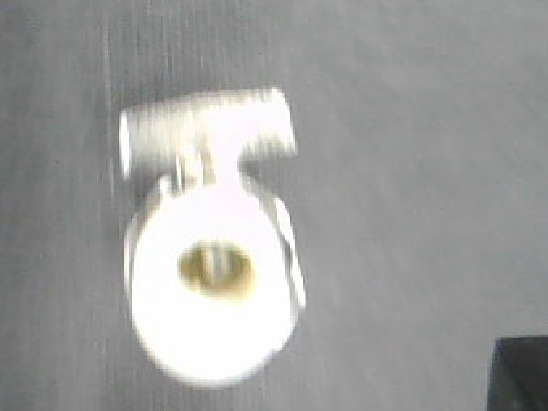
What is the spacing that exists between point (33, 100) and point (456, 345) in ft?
0.527

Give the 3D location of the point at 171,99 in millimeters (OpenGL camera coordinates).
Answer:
(-34, 35, -258)

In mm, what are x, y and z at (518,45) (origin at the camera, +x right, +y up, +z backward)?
(79, 52, -262)

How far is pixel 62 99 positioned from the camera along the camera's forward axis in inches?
10.08

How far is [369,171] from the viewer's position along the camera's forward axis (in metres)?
0.263

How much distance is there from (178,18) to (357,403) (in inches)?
5.50

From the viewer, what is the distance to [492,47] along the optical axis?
0.262 metres

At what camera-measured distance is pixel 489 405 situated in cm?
11.6

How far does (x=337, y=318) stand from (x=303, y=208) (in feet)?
0.124

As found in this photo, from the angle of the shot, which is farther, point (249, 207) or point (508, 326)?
point (508, 326)

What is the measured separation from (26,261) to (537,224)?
168mm

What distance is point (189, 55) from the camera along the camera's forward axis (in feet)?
0.844

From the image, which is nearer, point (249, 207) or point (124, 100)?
point (249, 207)

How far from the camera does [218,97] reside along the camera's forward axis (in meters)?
0.259

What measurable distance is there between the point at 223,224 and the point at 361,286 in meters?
0.098

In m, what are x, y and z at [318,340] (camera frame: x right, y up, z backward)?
(0.014, -0.045, -0.267)

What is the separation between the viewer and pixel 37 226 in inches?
10.22

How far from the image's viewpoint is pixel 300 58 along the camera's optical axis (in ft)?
0.849

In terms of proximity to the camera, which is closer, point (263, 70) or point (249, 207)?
point (249, 207)

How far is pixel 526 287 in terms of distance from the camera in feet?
0.882

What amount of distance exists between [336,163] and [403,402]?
8.2cm
